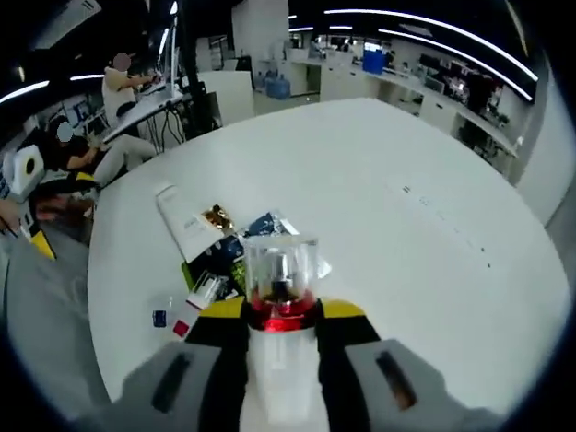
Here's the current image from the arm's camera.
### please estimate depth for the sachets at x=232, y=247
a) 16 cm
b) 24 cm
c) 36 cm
b) 24 cm

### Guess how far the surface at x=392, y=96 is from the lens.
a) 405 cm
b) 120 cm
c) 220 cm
c) 220 cm

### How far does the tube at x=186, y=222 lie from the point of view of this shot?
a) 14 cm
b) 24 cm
b) 24 cm

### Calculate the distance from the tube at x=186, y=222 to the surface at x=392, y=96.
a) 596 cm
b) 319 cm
b) 319 cm

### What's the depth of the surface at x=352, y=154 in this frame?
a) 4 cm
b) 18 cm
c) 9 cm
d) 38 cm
d) 38 cm

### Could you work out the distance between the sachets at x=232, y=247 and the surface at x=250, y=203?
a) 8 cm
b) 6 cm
a) 8 cm

